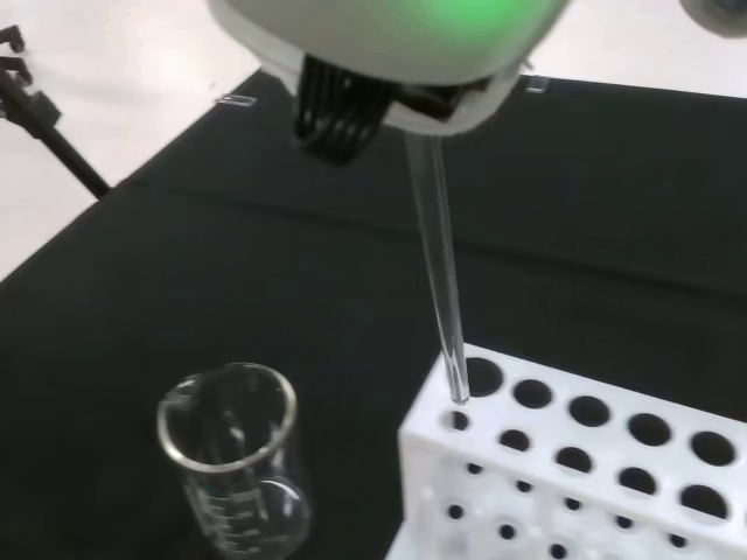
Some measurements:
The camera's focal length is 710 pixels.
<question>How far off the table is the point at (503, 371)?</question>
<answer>8.4 cm</answer>
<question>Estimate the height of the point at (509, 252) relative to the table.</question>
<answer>0.0 cm</answer>
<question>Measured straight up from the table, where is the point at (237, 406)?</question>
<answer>7.3 cm</answer>
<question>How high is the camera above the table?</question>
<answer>37.8 cm</answer>
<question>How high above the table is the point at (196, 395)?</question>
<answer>8.6 cm</answer>
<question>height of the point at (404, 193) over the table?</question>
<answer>0.0 cm</answer>
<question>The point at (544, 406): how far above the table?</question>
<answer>7.6 cm</answer>
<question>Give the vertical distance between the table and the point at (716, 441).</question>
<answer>7.3 cm</answer>
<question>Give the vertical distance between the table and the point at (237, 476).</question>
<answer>8.8 cm</answer>
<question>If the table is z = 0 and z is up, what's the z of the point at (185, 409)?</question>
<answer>8.5 cm</answer>
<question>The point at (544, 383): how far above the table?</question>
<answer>8.2 cm</answer>
